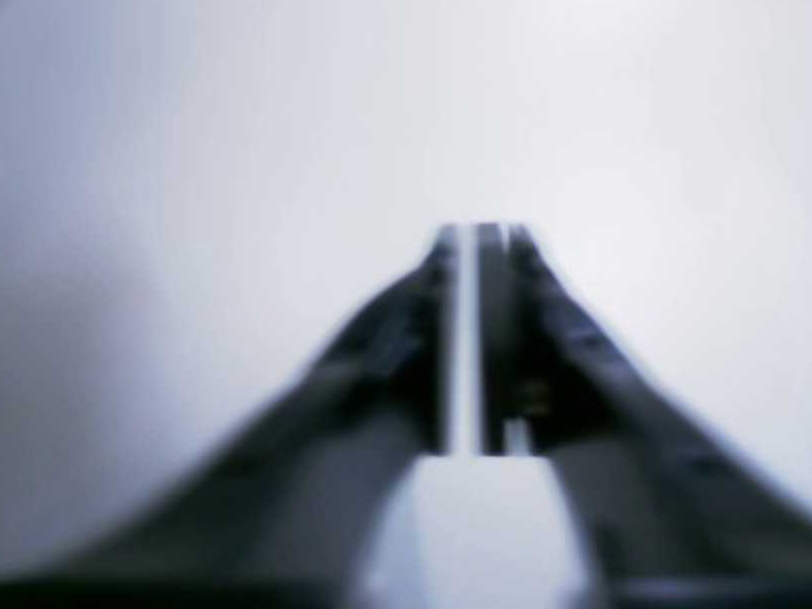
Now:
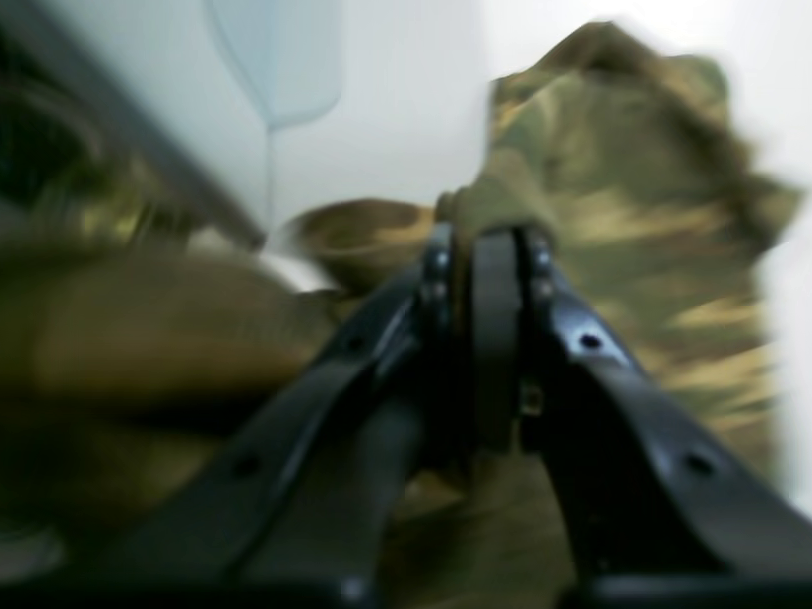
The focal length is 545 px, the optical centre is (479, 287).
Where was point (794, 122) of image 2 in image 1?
out of view
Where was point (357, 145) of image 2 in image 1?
out of view
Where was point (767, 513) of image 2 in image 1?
on the gripper
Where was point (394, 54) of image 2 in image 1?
out of view
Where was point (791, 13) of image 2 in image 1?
out of view
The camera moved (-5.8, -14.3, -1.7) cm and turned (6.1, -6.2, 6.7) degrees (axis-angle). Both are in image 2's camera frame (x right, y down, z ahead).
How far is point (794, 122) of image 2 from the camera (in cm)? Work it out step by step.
Same point in image 1: out of view, so can't triangulate
Estimated depth ≈ 33.4 cm
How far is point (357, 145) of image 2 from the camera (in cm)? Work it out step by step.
Same point in image 1: out of view, so can't triangulate
Estimated depth ≈ 38.8 cm
